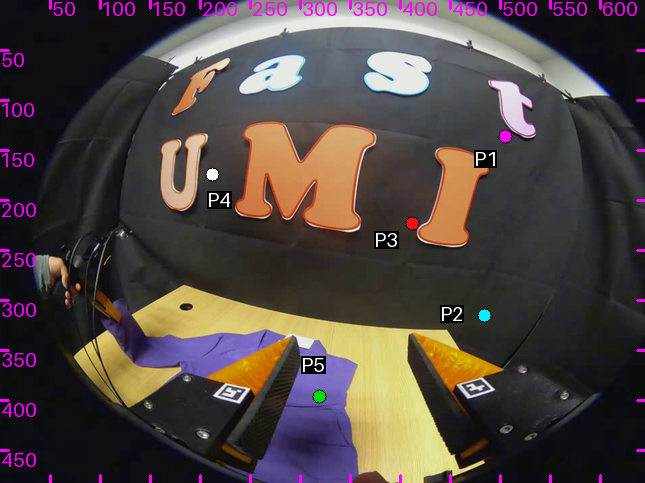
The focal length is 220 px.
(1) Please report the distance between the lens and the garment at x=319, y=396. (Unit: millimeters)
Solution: Approximately 349 mm
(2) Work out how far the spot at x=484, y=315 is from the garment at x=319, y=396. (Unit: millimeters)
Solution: Approximately 645 mm
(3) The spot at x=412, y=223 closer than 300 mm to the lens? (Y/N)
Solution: N
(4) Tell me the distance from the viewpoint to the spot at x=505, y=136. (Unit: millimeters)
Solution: Approximately 359 mm
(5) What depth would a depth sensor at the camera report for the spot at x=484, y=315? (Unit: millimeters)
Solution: Approximately 575 mm
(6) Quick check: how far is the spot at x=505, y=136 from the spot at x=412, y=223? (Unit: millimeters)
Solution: Approximately 421 mm
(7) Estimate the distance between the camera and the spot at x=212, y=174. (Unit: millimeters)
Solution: Approximately 568 mm
